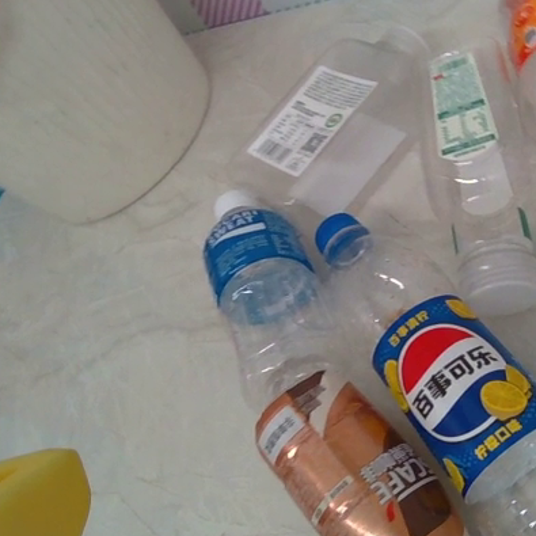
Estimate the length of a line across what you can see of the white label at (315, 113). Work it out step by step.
Physical size: about 8.3 cm
Endpoints: (271, 165), (348, 75)
Size in pixels = sqrt((348 - 271)^2 + (165 - 75)^2) = 118 px
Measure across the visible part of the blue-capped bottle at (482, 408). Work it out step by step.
Physical size: about 5.2 cm
Endpoints: (433, 451), (526, 372)
Size in pixels = sqrt((526 - 433)^2 + (451 - 372)^2) = 122 px
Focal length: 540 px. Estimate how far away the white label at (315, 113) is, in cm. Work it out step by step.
Depth = focal length * physical size / size in pixels = 540 * 8.3 / 118 = 38.0 cm
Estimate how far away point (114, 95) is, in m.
0.43
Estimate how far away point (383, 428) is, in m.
0.25
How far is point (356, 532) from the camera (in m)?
0.22
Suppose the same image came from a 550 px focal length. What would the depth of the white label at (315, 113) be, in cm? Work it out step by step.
Depth = focal length * physical size / size in pixels = 550 * 8.3 / 118 = 38.7 cm
